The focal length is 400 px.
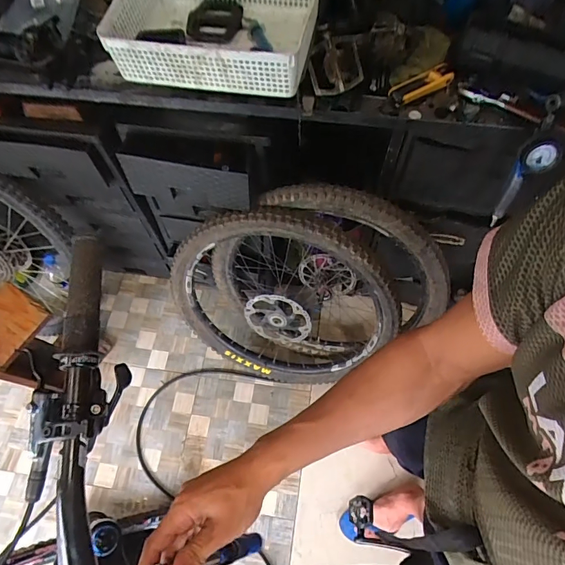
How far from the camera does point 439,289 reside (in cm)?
103.8

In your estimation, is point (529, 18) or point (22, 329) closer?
point (529, 18)

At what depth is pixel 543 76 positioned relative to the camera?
2.365 feet

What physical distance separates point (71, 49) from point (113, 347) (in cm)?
98.4

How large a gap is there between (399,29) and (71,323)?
70.9 centimetres

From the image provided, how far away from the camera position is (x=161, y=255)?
1412mm

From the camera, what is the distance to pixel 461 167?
816 mm

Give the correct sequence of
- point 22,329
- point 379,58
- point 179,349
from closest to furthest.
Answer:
1. point 379,58
2. point 22,329
3. point 179,349

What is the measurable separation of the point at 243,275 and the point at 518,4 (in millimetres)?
890

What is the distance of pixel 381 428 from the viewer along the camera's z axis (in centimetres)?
42.9

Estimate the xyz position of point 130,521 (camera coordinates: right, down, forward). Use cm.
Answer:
(-45.2, 71.0, 117.2)

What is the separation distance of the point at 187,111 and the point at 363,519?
1021mm

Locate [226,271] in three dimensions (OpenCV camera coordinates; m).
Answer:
(-0.166, -0.033, 1.197)

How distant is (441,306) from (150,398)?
3.278 ft

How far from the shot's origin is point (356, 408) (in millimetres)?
416

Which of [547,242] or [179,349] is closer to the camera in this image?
[547,242]

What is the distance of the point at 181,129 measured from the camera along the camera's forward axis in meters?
0.91

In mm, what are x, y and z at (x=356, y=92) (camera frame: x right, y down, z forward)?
(141, -362, 774)

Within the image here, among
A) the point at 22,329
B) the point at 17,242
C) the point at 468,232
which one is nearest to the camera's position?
the point at 468,232

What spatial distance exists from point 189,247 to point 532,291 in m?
0.90

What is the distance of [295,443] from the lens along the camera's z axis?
415 mm

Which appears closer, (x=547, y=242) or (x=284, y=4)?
(x=547, y=242)

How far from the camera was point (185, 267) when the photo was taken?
1.13m
